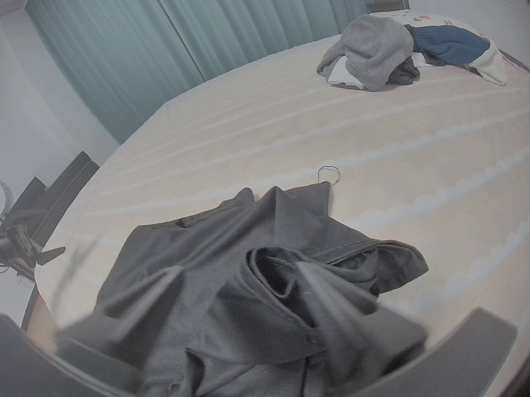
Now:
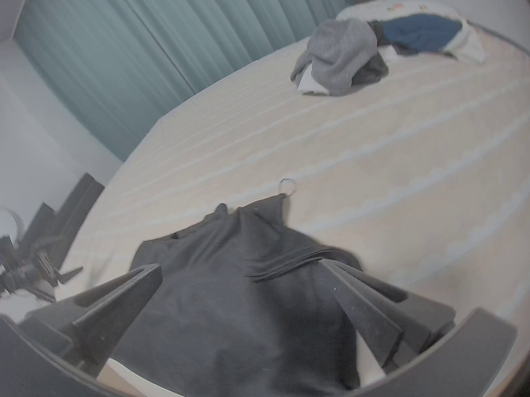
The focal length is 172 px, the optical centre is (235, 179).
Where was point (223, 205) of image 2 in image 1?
[248, 190]
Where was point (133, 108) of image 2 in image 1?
[139, 90]
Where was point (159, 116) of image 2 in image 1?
[165, 101]
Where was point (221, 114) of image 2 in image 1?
[237, 99]
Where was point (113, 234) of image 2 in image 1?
[103, 215]
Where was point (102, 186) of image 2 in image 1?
[97, 166]
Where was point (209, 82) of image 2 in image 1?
[221, 72]
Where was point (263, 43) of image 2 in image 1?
[281, 40]
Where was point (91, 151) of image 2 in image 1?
[91, 130]
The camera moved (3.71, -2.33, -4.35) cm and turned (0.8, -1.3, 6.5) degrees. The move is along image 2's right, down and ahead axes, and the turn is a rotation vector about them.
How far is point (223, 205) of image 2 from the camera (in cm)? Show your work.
In image 1: (248, 190)
Lens distortion: small
Without the rotation = (248, 190) rotated by (-0.8, 1.3, -6.5) degrees = (253, 191)
Disparity in x = 253 - 223 = 30 px
Pixels from centre = 253 - 235 = 18 px
Depth = (focal length · move right - pixels from centre · move ahead) / disparity = (172 · 3.71 - 18 · (-4.35)) / 30 = (638.12 - (-78.3)) / 30 = 716.42 / 30 = 23.9 cm
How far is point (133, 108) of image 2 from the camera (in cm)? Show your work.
In image 1: (139, 90)
Lens distortion: too large to triangulate
Depth by eye ≈ 164.6 cm
